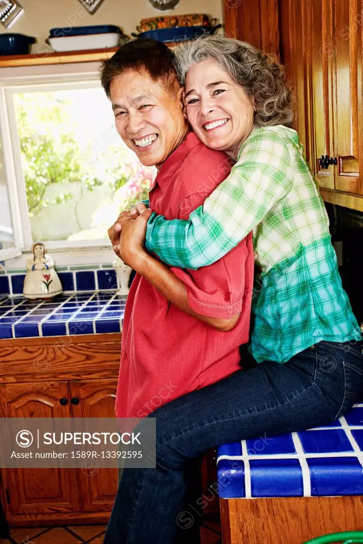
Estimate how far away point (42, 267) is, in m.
2.713
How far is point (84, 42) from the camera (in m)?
2.582
